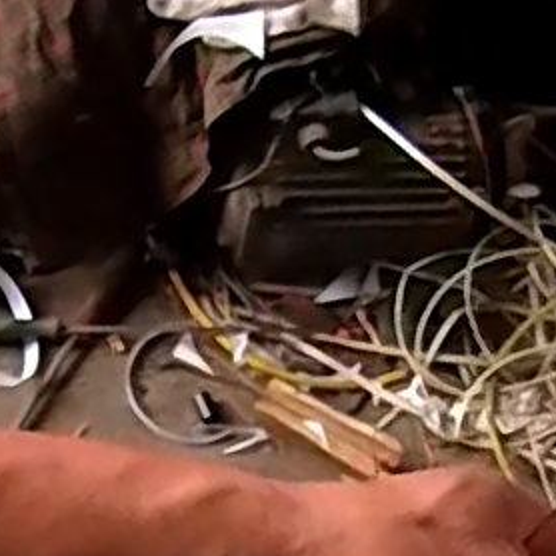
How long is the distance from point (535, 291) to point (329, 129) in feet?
0.908

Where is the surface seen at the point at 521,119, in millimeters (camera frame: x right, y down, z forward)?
(227, -150, 1085)

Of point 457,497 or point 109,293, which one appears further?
point 109,293

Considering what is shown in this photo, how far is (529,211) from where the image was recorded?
1.118 meters

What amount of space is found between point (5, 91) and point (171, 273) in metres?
0.258

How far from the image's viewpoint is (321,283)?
1.129 meters

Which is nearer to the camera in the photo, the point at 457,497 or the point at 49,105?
the point at 457,497

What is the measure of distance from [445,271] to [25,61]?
17.42 inches

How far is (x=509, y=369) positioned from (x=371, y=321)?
0.134 m

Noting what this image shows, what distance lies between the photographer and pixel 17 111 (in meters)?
0.939

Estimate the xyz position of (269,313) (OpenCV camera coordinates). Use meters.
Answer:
(-0.009, 0.033, 1.106)

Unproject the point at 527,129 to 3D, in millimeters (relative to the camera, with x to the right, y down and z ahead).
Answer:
(235, -142, 1094)

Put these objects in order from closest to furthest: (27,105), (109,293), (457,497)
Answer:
(457,497), (27,105), (109,293)

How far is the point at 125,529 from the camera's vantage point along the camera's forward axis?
0.304 metres

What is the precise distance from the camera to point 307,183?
102.6 cm

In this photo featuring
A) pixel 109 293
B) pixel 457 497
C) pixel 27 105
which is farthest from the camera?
pixel 109 293

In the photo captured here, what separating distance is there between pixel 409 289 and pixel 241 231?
0.176 metres

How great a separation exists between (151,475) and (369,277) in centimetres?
81.6

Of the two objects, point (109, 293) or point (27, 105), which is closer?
point (27, 105)

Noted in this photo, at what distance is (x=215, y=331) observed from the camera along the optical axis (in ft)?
3.520

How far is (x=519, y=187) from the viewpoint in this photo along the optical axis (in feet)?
3.596

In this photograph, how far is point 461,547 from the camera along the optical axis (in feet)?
1.082

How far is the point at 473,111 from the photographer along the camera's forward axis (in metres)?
1.057
